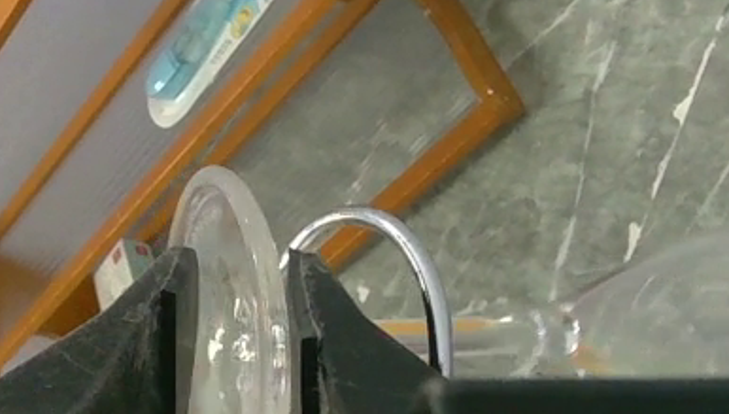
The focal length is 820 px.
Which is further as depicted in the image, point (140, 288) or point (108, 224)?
point (108, 224)

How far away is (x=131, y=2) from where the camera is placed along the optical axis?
2.560 feet

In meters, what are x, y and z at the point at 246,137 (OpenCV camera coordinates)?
(-0.108, -0.063, 0.732)

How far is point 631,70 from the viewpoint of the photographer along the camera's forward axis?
49.8cm

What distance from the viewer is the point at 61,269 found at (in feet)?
2.071

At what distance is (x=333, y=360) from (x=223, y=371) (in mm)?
70

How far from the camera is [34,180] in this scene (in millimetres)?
683

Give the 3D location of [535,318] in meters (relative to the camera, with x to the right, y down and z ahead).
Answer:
(0.099, 0.066, 0.506)

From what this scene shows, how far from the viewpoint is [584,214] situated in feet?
1.636

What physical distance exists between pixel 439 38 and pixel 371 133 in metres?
0.088

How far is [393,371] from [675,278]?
1.307 ft

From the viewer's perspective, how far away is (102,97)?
2.060ft

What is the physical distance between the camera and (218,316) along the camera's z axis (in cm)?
16.0

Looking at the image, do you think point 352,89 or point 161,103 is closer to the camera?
point 161,103

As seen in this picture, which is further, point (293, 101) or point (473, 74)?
point (293, 101)

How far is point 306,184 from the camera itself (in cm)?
67.3

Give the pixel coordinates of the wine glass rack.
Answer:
(389, 233)

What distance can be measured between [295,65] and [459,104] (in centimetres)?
17.2
